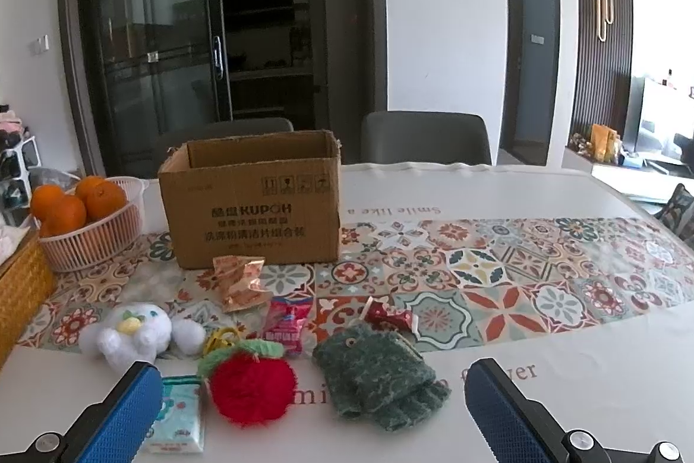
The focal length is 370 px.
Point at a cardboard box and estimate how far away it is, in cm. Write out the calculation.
Pixel: (259, 195)
Edges: (164, 205), (339, 194)
Apparent span = sqrt((339 - 164)**2 + (205 - 194)**2) = 175 px
Physical span ~ 22.5 cm
Distance = focal length * physical span / apparent span = 370 * 22.5 / 175 = 47.6 cm
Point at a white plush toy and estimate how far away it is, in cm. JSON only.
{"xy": [133, 331], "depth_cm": 31.9}
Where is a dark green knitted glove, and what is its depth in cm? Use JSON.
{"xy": [378, 377], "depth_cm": 30.2}
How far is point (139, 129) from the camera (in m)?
1.659
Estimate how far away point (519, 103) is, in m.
3.006
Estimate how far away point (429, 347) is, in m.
0.364
